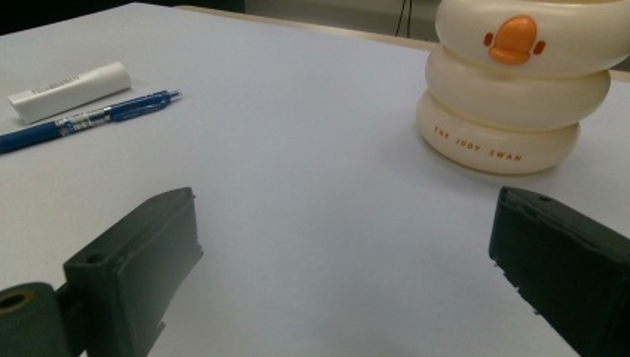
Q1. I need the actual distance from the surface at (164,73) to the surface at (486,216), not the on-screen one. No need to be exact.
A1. 32 cm.

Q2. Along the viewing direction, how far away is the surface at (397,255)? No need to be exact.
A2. 16 cm.

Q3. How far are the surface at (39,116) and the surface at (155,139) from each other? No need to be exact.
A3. 11 cm.

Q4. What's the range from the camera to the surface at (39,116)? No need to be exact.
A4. 26 cm.

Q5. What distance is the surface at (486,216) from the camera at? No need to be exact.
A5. 18 cm.

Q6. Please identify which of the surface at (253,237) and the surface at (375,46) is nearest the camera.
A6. The surface at (253,237).

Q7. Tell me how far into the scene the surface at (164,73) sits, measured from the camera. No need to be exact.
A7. 33 cm.

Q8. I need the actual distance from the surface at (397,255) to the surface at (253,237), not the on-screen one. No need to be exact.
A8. 7 cm.

